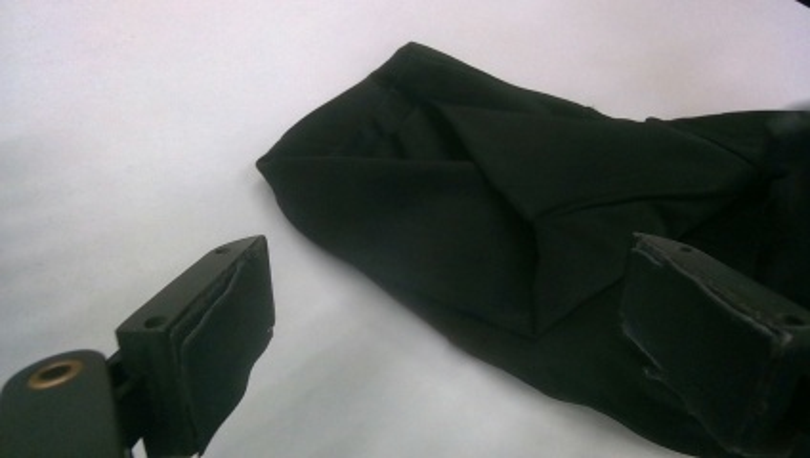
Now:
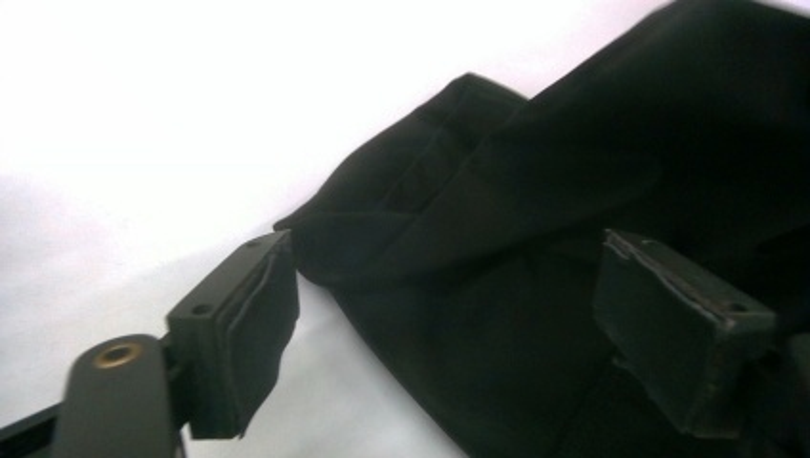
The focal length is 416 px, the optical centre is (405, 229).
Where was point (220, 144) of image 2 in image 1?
[202, 107]
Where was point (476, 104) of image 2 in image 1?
[420, 68]
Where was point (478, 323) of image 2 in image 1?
[423, 230]
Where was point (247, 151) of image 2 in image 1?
[226, 113]
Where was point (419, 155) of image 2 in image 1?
[371, 111]
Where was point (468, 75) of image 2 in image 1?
[411, 44]
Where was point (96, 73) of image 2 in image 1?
[87, 54]
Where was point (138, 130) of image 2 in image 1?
[130, 99]
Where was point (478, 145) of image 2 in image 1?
[420, 102]
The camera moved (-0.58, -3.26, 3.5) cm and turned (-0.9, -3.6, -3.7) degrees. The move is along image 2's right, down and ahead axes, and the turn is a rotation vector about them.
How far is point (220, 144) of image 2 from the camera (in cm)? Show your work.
In image 1: (202, 107)
Lens distortion: small
With the camera's turn undone = (202, 107) rotated by (0.9, 3.6, 3.7) degrees = (241, 92)
Shift in y = 92 - 144 = -52 px
Pixels from centre = 92 - 229 = -137 px
Depth = (focal length * move down - pixels from centre * move ahead) / shift = (416 * (-3.26) - (-137) * 3.5) / (-52) = (-1356.16 - (-479.5)) / (-52) = -876.66 / (-52) = 16.9 cm
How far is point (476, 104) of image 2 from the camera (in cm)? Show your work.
In image 1: (420, 68)
Lens distortion: small
With the camera's turn undone = (420, 68) rotated by (0.9, 3.6, 3.7) degrees = (457, 62)
Shift in y = 62 - 104 = -42 px
Pixels from centre = 62 - 229 = -167 px
Depth = (focal length * move down - pixels from centre * move ahead) / shift = (416 * (-3.26) - (-167) * 3.5) / (-42) = (-1356.16 - (-584.5)) / (-42) = -771.66 / (-42) = 18.4 cm
